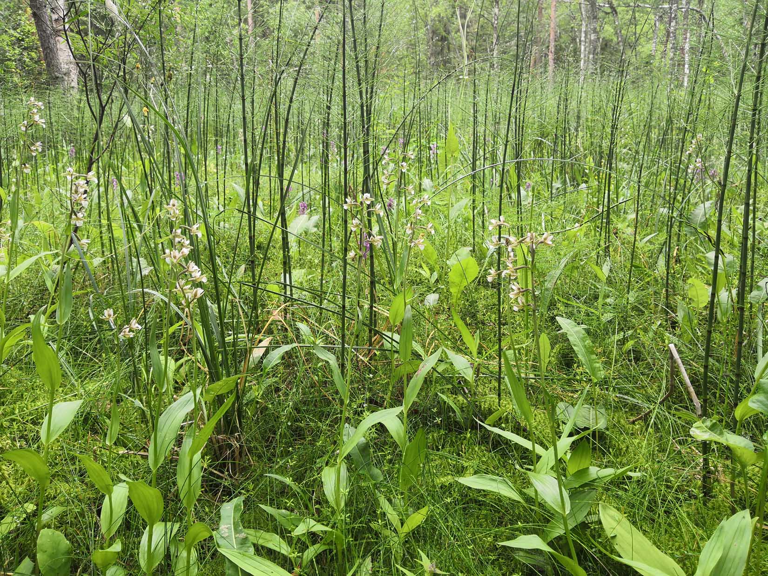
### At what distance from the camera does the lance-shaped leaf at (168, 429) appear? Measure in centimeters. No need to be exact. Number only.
74

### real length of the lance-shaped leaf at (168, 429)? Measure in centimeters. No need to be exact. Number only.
9

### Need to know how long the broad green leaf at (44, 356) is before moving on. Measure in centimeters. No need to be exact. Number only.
9

